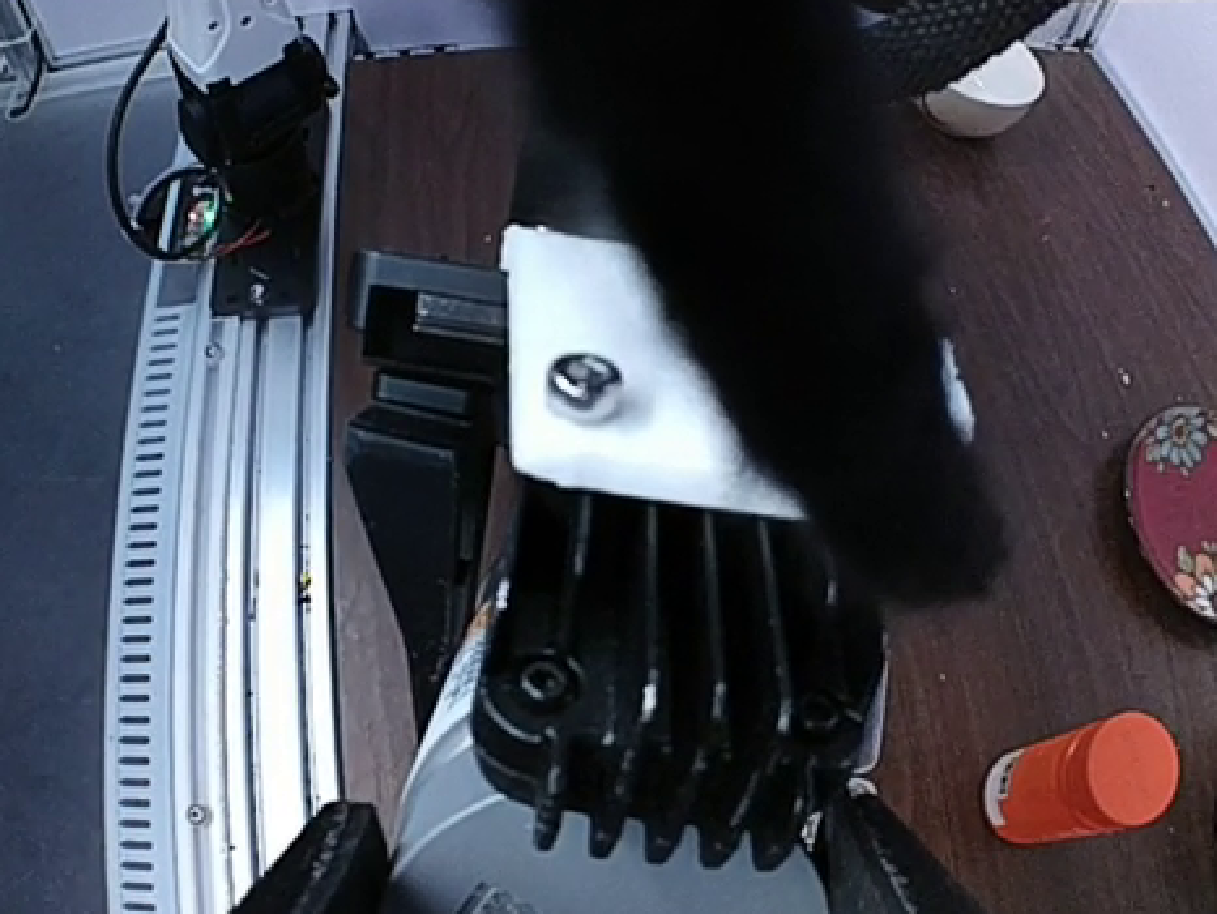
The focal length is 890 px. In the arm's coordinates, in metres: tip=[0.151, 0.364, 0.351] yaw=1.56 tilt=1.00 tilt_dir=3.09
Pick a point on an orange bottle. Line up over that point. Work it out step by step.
Orange bottle: at (1092, 782)
Going straight down, the gripper lands at: (601, 845)
Offset right in the picture: about 0.224 m
Offset up in the picture: about 0.017 m
Picture right, in the arm's axes = (cos(yaw), sin(yaw)) = (cos(1.56), sin(1.56)) = (0.011, 1.000)
Picture up, in the arm's axes = (-sin(yaw), cos(yaw)) = (-1.000, 0.011)
Move = offset right * picture right + offset up * picture up = 0.224 * (0.011, 1.000) + 0.017 * (-1.000, 0.011) = (-0.015, 0.224) m
Target = tip + move = (0.151, 0.364) + (-0.015, 0.224) = (0.136, 0.588) m
Distance to move = sqrt((-0.015)^2 + 0.224^2) = 0.225 m
Lined up before moving (within 0.02 m)? 0.225 >= 0.02, so no
